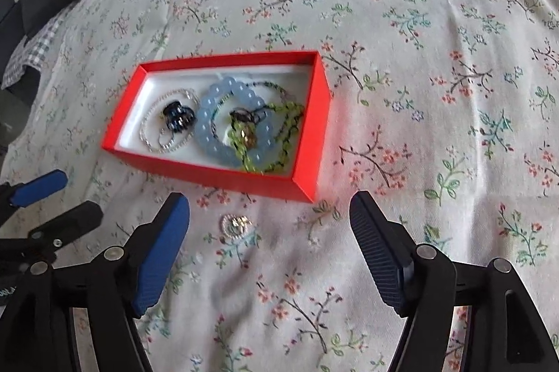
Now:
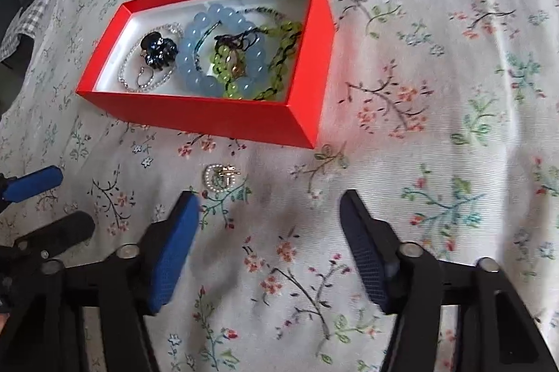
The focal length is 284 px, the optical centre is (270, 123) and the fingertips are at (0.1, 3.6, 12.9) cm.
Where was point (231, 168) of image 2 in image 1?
[243, 218]
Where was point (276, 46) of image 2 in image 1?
[281, 121]
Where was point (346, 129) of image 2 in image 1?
[339, 187]
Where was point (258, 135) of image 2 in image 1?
[266, 192]
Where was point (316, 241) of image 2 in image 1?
[315, 277]
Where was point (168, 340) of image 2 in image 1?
[190, 360]
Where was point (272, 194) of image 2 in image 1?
[279, 240]
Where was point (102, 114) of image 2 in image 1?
[121, 162]
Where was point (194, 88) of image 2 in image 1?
[212, 154]
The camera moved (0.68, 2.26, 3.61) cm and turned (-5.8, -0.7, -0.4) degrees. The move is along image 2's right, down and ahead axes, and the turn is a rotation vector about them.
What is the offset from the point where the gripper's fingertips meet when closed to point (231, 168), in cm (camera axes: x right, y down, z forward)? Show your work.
In image 1: (243, 218)
Lens distortion: too large to triangulate
Estimated depth: about 17.5 cm
Right of the camera = (x - centre x) * depth / focal length = (231 - 270) * 17.5 / 284 = -2.4 cm
Down from the camera = (y - centre y) * depth / focal length = (168 - 123) * 17.5 / 284 = 2.8 cm
Offset = (right, down, depth) - fingertips = (-2.4, 2.8, 17.5) - (0.1, 3.6, 12.9) = (-2.5, -0.8, 4.6) cm
If I closed now, would that point be between the fingertips? no
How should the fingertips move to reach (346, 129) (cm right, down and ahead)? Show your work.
In image 1: (339, 187)
Lens distortion: too large to triangulate
Estimated depth: about 16.1 cm
Right of the camera = (x - centre x) * depth / focal length = (346 - 270) * 16.1 / 284 = 4.3 cm
Down from the camera = (y - centre y) * depth / focal length = (129 - 123) * 16.1 / 284 = 0.3 cm
Offset = (right, down, depth) - fingertips = (4.3, 0.3, 16.1) - (0.1, 3.6, 12.9) = (4.2, -3.3, 3.2) cm
If I closed now, would that point be between the fingertips? no
